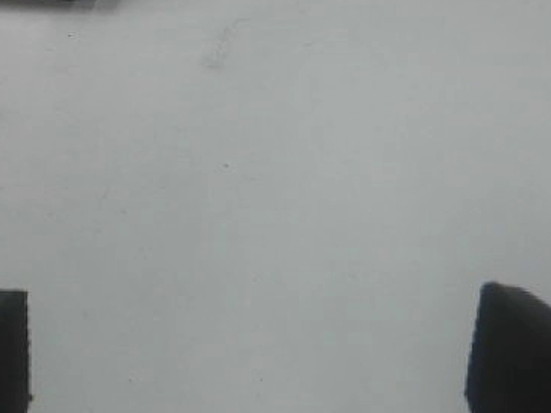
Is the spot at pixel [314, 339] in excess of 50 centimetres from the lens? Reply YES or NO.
NO.
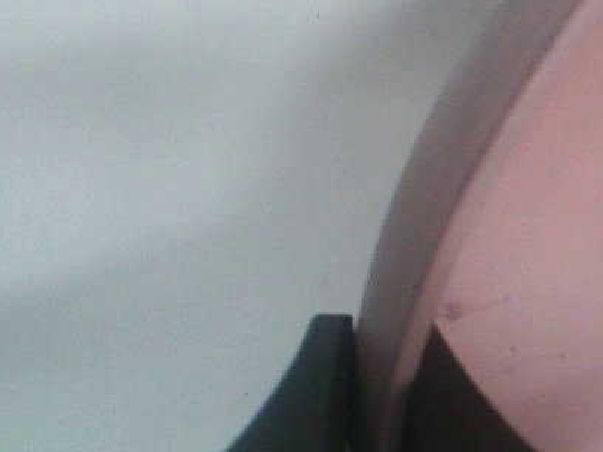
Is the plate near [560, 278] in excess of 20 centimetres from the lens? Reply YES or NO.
NO.
